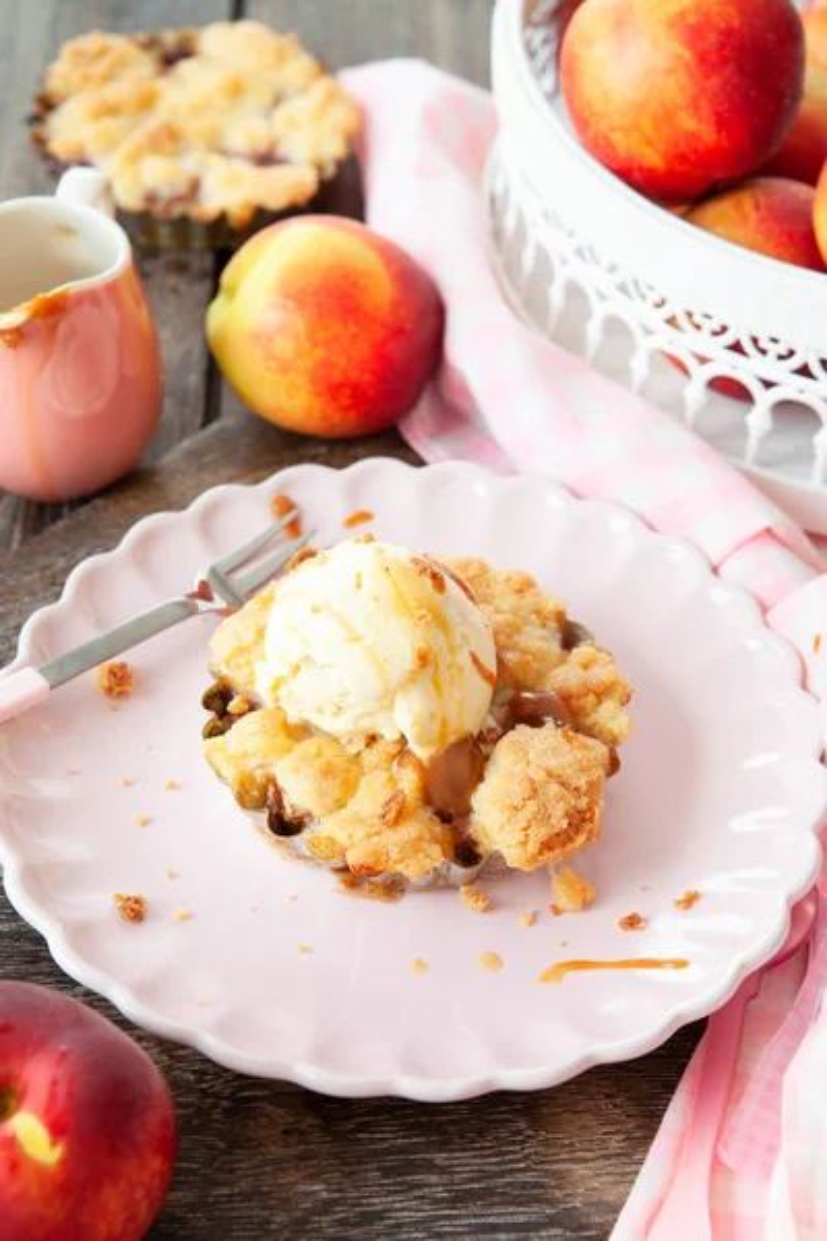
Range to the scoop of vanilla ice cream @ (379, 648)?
55.2 cm.
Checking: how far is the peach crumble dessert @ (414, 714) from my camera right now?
55.1 cm.
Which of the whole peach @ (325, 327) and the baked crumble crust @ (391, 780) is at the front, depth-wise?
The baked crumble crust.
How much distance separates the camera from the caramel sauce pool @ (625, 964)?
54.2 cm.
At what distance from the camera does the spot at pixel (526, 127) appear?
66.5 cm.
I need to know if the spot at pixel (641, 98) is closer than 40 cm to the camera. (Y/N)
N.
